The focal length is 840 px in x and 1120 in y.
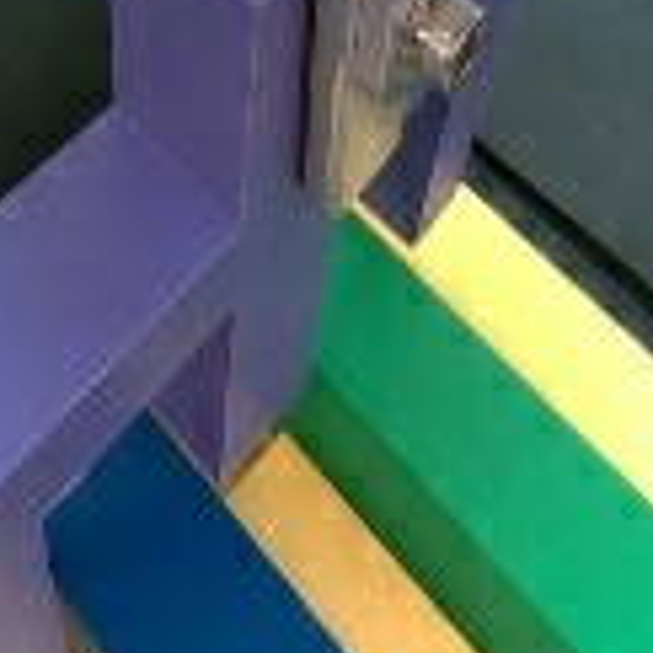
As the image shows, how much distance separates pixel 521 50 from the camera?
360 mm

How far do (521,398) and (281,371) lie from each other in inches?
2.70

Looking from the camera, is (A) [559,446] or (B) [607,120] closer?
(A) [559,446]

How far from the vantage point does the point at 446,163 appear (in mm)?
208

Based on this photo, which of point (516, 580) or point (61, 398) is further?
point (516, 580)

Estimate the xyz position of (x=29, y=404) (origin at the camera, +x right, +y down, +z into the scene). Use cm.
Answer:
(-4.0, 0.8, 10.8)

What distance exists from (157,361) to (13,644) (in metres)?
0.047

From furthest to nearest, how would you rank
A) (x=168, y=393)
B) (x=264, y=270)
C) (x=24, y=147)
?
1. (x=24, y=147)
2. (x=168, y=393)
3. (x=264, y=270)

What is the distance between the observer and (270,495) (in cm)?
22.1

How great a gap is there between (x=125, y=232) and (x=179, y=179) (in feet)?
0.039

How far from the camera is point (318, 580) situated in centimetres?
21.4

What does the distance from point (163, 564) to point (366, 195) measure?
9.4 centimetres

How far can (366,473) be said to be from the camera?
21.4cm

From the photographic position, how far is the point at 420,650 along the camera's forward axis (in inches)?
8.30

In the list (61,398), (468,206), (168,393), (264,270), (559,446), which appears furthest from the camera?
(468,206)

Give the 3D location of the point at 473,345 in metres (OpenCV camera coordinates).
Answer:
(0.037, 0.003, 0.221)

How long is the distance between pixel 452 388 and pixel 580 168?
16.7 centimetres

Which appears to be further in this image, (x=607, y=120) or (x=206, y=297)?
(x=607, y=120)

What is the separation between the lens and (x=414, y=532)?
0.694 ft

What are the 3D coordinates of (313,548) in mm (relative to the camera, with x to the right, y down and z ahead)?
(-4, 42, 217)

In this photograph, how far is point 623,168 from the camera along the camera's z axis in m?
0.347

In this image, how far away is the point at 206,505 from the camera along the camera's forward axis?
184 mm

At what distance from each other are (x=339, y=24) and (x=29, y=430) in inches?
2.25
